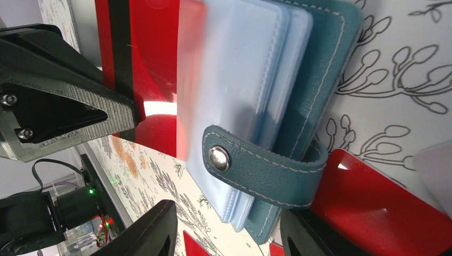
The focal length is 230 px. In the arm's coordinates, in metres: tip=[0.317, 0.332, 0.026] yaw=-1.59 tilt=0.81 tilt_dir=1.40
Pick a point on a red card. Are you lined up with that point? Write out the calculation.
Red card: pixel (379, 215)
Spot straight below the gripper: (236, 208)
Gap right in the image ≈ 0.047 m
Gap up in the image ≈ 0.015 m (measured in the arm's xy plane; from this camera angle, the point appears below the landing spot)
Image right, in the arm's axes = (cos(yaw), sin(yaw)) = (cos(-1.59), sin(-1.59)) = (-0.019, -1.000)
Image up, in the arm's axes = (-sin(yaw), cos(yaw)) = (1.000, -0.019)
Move = gap right × image right + gap up × image up = 0.047 × (-0.019, -1.000) + 0.015 × (1.000, -0.019) = (0.014, -0.047) m
Goal = tip + move = (0.317, 0.332) + (0.014, -0.047) = (0.331, 0.285) m
Distance to move = √(0.014² + (-0.047)²) = 0.049 m
Lined up (within 0.02 m)? 0.049 ≥ 0.02, so no
